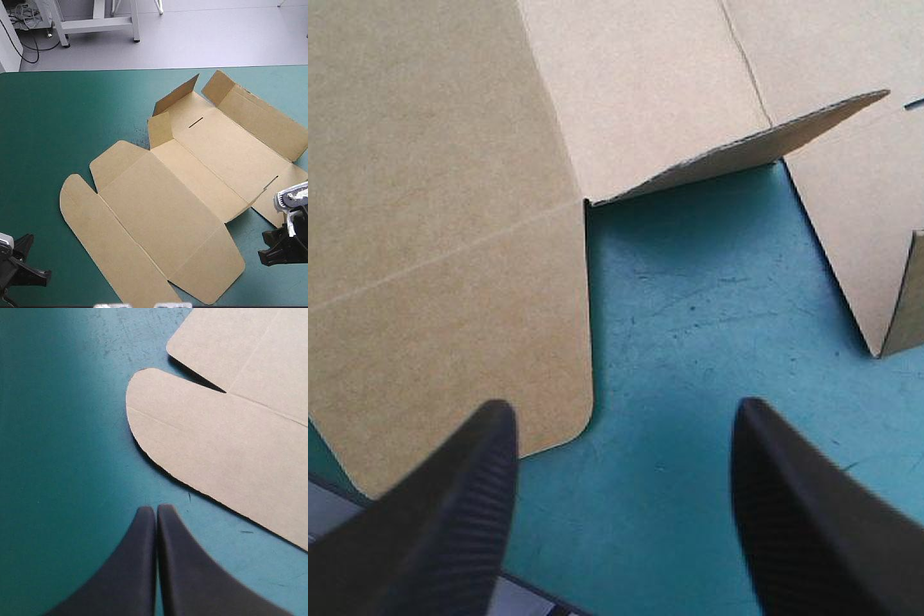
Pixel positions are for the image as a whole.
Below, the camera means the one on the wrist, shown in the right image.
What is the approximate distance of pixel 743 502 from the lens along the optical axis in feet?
0.373

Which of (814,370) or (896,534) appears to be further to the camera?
(814,370)

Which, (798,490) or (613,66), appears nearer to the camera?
(798,490)

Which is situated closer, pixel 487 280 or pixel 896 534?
pixel 896 534

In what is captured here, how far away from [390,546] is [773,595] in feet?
0.190

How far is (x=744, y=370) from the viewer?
0.291 m

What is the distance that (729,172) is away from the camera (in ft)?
0.986

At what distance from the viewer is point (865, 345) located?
0.947ft

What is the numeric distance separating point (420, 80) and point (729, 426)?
227 mm

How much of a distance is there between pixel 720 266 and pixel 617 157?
0.073m

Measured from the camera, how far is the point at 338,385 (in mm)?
304

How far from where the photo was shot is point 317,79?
1.053 ft

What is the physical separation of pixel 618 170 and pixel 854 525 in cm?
24.6

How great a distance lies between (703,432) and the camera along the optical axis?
290 mm

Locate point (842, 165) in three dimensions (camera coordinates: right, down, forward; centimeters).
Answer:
(10.7, -6.8, 29.8)

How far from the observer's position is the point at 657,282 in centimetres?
30.0

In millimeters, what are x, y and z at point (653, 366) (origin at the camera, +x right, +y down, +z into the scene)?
(18, 27, 295)
